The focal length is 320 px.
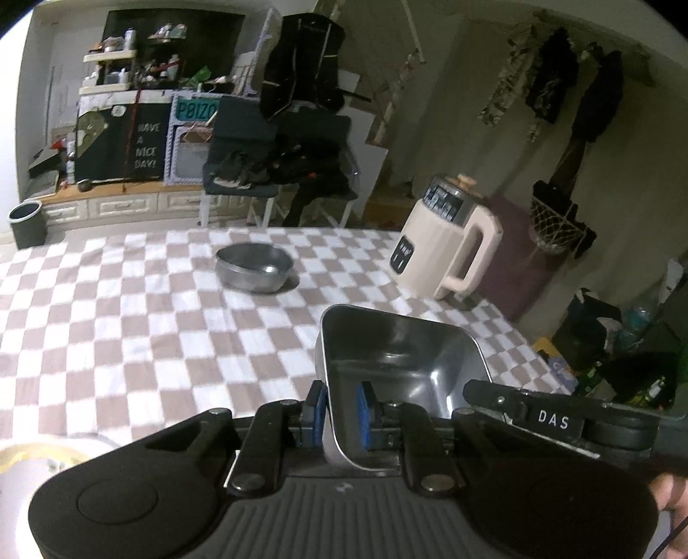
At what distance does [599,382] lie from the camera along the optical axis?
4.294 ft

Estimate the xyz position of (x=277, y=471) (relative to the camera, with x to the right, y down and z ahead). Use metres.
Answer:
(-0.015, 0.035, 0.065)

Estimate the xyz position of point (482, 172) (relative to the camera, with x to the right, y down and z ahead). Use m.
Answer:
(1.120, -1.140, 2.232)

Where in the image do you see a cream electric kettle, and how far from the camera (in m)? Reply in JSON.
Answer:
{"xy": [447, 253], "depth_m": 0.530}

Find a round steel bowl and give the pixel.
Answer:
[254, 266]

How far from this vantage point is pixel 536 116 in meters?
1.603

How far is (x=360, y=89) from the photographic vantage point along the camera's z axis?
1742mm

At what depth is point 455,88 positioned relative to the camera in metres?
2.196

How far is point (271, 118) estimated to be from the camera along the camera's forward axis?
153.8cm

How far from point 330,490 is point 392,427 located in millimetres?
42

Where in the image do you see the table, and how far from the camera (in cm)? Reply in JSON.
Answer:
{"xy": [129, 327], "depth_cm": 33.5}

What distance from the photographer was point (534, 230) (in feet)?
5.230

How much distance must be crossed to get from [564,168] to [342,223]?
160.5 cm

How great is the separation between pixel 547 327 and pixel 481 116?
1.517m

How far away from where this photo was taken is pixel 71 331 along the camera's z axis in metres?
0.293

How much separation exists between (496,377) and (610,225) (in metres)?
1.937

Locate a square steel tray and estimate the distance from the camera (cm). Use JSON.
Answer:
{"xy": [400, 357], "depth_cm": 22.5}

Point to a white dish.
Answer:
(26, 469)

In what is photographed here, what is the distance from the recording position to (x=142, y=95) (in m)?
1.219

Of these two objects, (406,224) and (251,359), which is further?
(406,224)

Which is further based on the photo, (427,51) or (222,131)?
(427,51)

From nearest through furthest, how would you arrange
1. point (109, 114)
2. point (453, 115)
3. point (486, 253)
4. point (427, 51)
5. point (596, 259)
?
point (486, 253), point (109, 114), point (596, 259), point (427, 51), point (453, 115)
